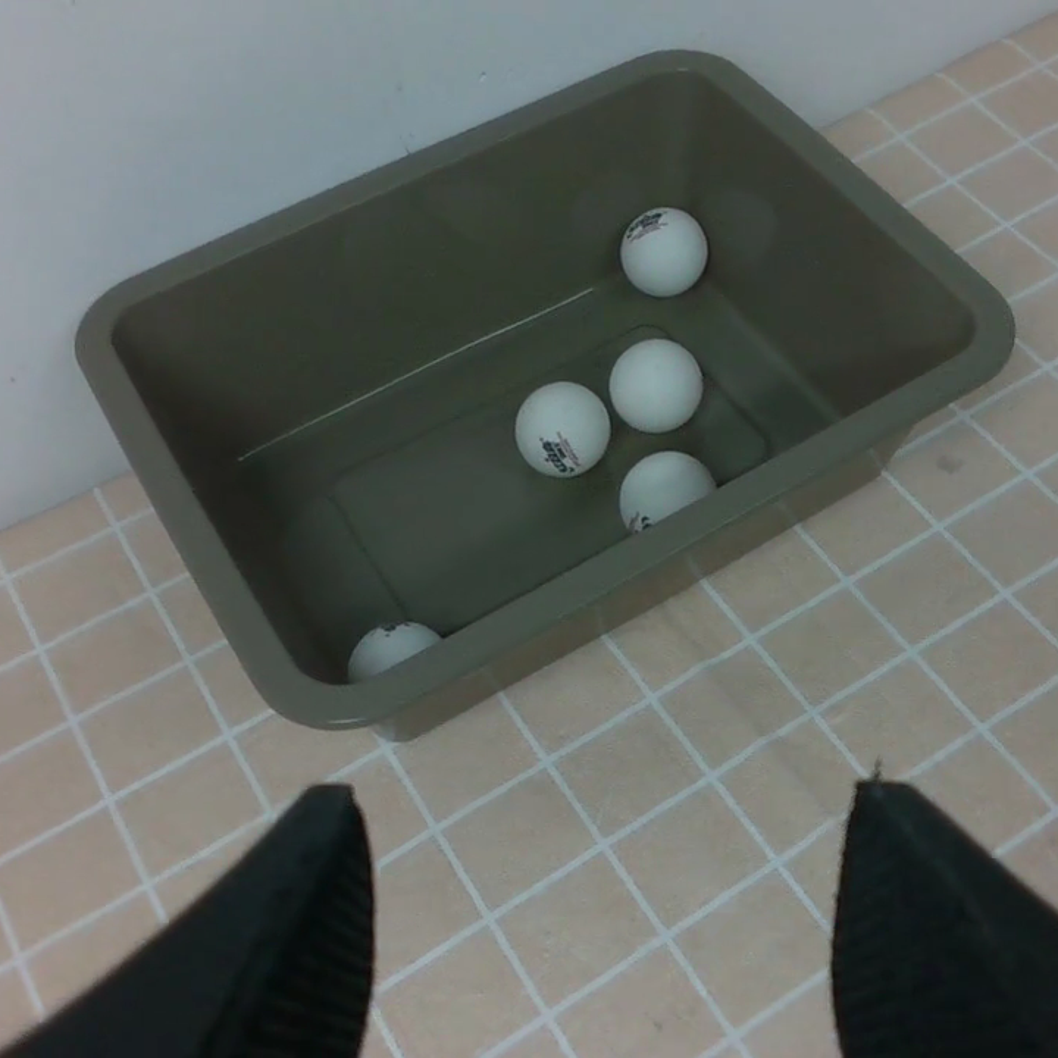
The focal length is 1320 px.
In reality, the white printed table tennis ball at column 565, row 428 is 39 millimeters wide.
